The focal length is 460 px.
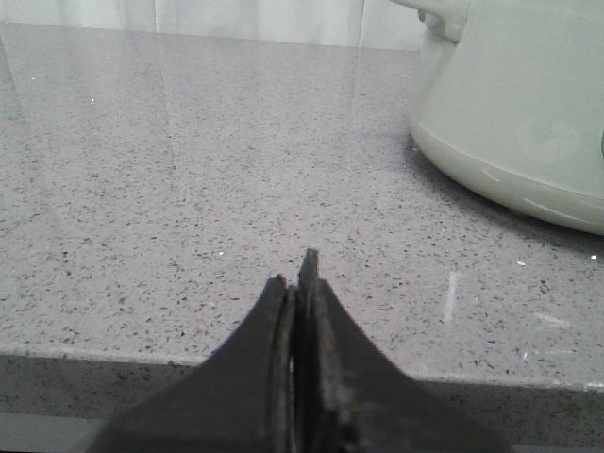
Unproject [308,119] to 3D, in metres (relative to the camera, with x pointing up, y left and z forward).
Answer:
(0.080, -0.005, 0.432)

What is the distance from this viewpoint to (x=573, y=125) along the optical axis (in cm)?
23.1

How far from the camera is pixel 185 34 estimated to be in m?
0.747

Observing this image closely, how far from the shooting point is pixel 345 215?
0.282 m

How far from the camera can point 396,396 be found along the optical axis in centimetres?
6.6

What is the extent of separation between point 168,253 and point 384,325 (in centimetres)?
11.5

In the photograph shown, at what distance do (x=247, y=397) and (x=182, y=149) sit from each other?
31.1 centimetres

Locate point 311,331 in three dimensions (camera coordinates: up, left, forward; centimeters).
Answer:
(-2.8, -0.2, 10.1)

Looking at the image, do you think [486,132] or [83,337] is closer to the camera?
[83,337]

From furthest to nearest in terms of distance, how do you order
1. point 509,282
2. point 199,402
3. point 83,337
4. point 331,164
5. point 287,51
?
point 287,51, point 331,164, point 509,282, point 83,337, point 199,402

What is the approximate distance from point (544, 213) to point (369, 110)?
0.774 ft

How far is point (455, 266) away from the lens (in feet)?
0.797

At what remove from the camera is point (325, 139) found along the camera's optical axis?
1.284ft

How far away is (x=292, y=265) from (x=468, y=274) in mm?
90

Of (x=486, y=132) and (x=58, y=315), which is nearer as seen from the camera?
(x=58, y=315)

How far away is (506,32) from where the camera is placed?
0.244 meters

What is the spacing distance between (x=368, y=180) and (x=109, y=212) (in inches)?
6.67

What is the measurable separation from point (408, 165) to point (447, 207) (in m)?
0.064

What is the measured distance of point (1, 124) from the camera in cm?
37.9

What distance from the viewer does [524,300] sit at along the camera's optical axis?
0.222 meters

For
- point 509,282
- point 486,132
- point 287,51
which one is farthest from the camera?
point 287,51

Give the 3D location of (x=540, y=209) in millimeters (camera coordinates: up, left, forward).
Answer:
(-2, -133, 260)

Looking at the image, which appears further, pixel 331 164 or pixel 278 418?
pixel 331 164
